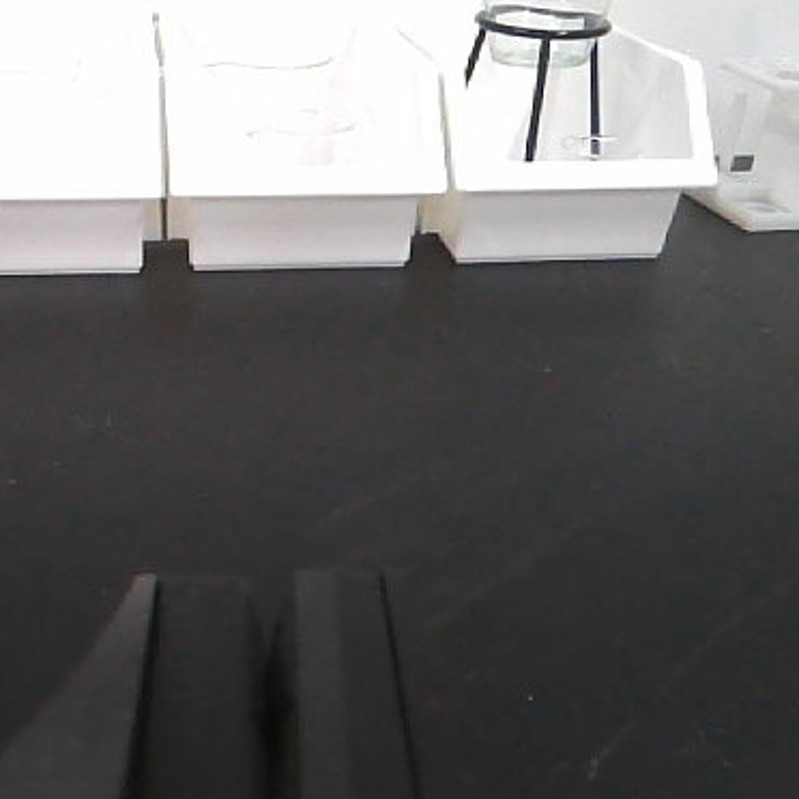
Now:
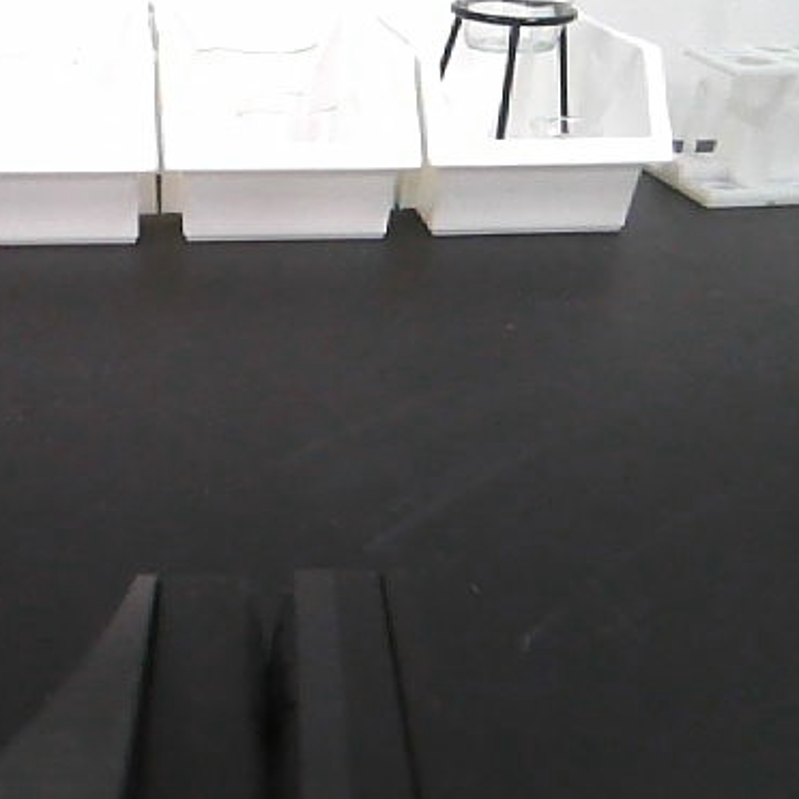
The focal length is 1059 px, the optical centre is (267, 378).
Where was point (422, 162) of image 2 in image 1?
[447, 186]
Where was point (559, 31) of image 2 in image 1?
[591, 44]
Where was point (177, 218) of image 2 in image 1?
[183, 244]
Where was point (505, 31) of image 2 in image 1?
[534, 44]
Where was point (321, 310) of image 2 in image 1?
[340, 349]
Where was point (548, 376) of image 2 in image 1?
[592, 427]
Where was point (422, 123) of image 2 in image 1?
[446, 144]
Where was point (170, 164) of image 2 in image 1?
[177, 188]
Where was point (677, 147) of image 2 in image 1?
[716, 167]
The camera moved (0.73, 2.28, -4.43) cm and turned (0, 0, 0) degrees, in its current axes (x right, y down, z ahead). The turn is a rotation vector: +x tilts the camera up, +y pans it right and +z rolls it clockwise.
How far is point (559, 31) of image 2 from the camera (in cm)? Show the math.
Match in image 1: (591, 44)
Lens distortion: small
With the camera's turn undone = (591, 44) rotated by (0, 0, 0) degrees = (591, 44)
Disparity in x = 591 - 559 = 32 px
Pixels from centre = 591 - 267 = 324 px
Depth = (focal length · move right - pixels from centre · move ahead) / disparity = (1059 · 0.73 - 324 · (-4.43)) / 32 = (773.07 - (-1435.32)) / 32 = 2208.39 / 32 = 69.0 cm
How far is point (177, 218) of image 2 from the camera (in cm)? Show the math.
Match in image 1: (183, 244)
Lens distortion: small
With the camera's turn undone = (183, 244) rotated by (0, 0, 0) degrees = (183, 244)
Disparity in y = 244 - 218 = 26 px
Pixels from centre = 244 - 378 = -134 px
Depth = (focal length · move down - pixels from centre · move ahead) / disparity = (1059 · 2.28 - (-134) · (-4.43)) / 26 = (2414.52 - 593.62) / 26 = 1820.9 / 26 = 70.0 cm
